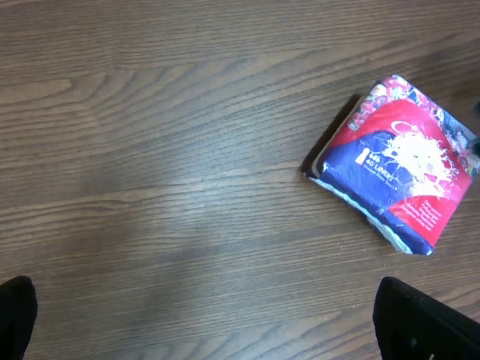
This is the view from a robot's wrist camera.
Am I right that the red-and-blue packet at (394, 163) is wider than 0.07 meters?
yes

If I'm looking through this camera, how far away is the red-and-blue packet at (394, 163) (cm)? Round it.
30 centimeters

